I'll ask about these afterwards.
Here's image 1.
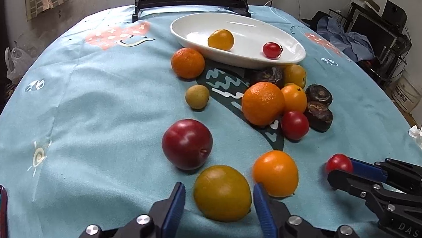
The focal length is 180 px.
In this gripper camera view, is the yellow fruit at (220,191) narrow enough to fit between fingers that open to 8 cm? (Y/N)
Y
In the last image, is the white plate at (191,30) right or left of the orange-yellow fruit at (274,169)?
left
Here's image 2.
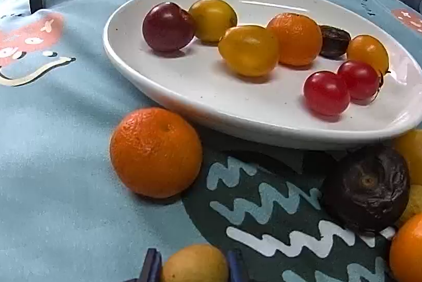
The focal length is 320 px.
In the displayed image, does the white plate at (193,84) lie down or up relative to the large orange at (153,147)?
up
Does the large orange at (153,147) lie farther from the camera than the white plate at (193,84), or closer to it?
closer
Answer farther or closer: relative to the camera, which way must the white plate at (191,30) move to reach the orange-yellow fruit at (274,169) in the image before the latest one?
closer
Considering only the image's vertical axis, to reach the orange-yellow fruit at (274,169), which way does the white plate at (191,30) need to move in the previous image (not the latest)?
down
